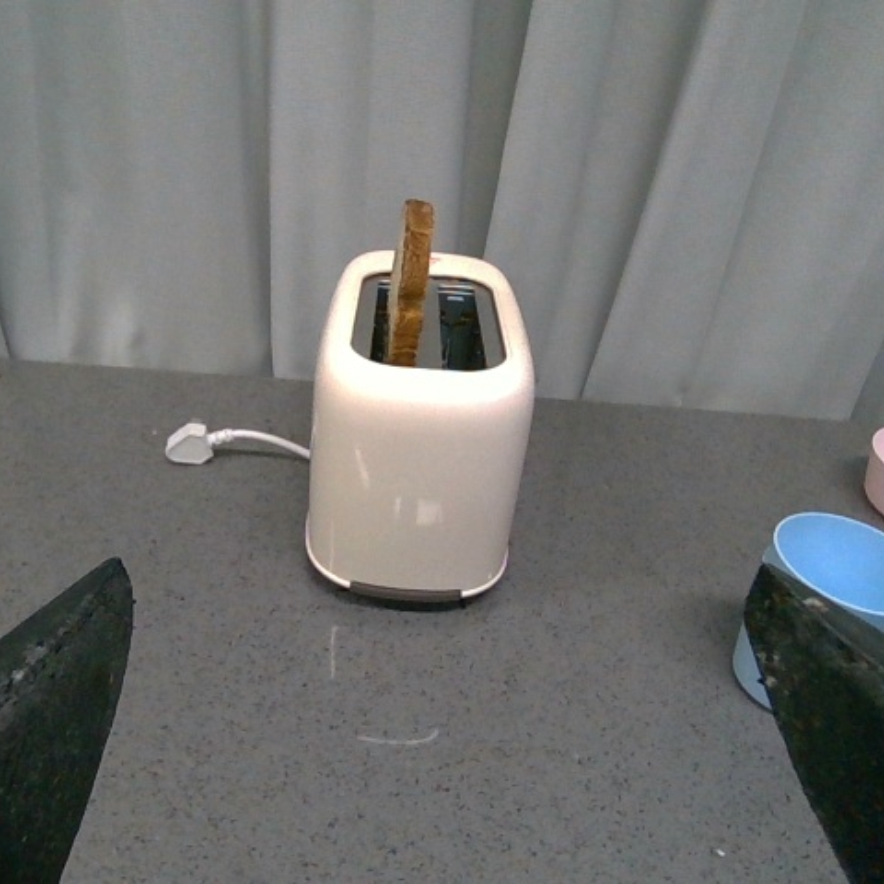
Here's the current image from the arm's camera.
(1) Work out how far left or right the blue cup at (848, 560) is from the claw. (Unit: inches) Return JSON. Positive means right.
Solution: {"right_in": 10.8}
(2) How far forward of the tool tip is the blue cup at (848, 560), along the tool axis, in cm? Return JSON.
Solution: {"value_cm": 25.9}
